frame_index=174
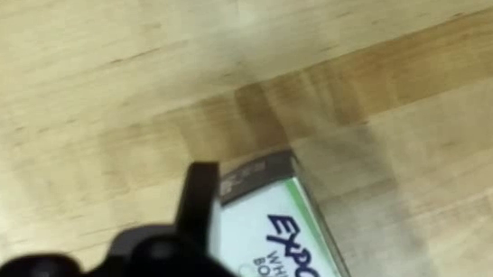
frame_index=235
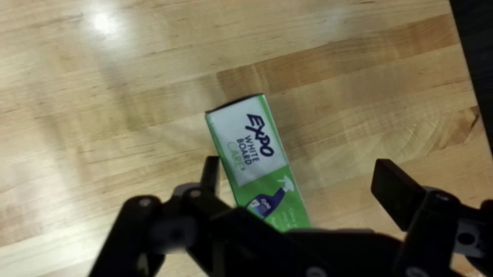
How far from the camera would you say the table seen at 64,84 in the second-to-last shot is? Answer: 26.8 centimetres.
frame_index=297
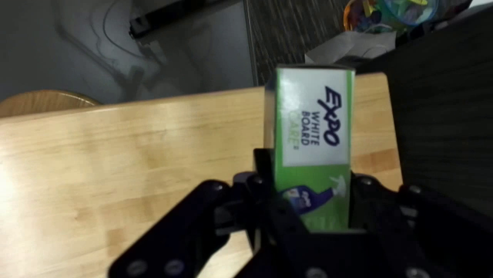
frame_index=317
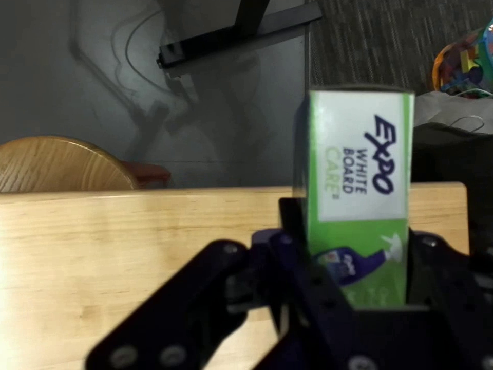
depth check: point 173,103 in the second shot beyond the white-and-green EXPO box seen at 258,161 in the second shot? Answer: Yes.
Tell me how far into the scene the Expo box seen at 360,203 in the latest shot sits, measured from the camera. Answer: 12.8 centimetres.
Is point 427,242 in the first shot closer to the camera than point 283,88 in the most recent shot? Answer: Yes.
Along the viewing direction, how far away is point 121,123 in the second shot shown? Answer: 20.7 centimetres.
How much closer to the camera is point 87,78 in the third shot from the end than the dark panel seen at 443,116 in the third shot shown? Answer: 35.6 centimetres.
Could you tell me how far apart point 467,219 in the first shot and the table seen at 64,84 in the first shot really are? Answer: 17.1 centimetres.
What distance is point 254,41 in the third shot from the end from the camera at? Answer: 21.7 centimetres.
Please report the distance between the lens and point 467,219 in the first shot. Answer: 26.4 centimetres.
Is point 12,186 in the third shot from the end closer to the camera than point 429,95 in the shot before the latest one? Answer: Yes.
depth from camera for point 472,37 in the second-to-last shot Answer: 46.4 centimetres.
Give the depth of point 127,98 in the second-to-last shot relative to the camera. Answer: 126.8 centimetres.
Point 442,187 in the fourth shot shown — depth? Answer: 38.0 centimetres.
